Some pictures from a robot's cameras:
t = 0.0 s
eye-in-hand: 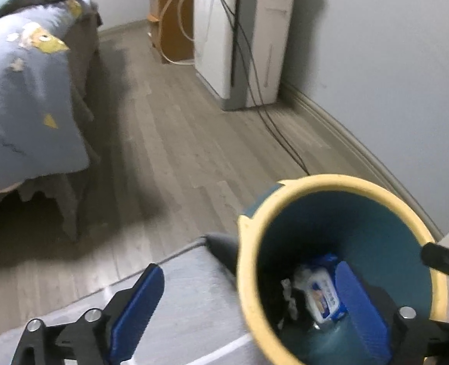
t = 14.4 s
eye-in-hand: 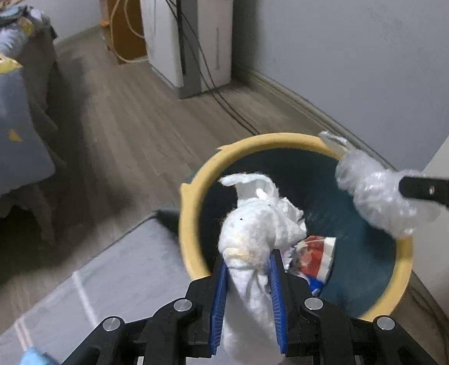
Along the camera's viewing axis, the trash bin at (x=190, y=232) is 8.7 inches out.
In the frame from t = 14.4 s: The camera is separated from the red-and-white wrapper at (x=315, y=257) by 15.0 inches.
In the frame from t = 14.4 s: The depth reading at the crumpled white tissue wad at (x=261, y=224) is 4.6 inches.
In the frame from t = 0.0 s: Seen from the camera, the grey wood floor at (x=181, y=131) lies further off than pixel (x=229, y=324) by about 23.1 inches.
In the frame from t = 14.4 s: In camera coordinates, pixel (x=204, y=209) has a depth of 10.1 inches.
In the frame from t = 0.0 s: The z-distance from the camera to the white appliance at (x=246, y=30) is 25.6 inches.
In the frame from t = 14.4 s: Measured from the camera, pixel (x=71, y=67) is 51.7 inches away.
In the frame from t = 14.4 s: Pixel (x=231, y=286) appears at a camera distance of 4.0 inches.
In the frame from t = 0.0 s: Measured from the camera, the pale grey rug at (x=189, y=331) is 7.6 inches away.
